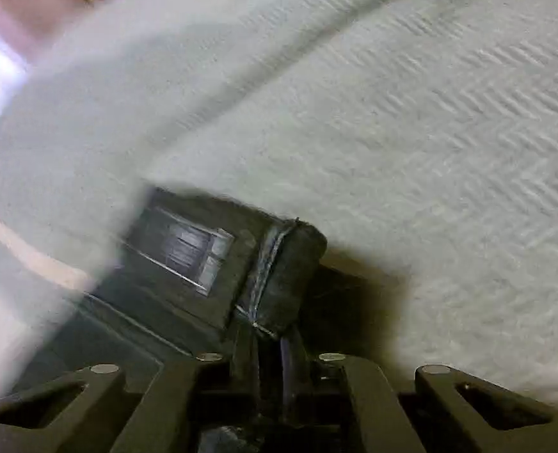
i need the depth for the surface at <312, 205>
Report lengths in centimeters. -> 24.7 cm
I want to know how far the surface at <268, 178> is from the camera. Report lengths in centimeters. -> 27.9 cm
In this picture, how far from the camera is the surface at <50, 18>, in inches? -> 62.9 in
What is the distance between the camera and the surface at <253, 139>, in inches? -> 12.1 in
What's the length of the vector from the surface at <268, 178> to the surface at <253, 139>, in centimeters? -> 4.2 cm
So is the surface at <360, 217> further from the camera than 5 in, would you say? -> Yep
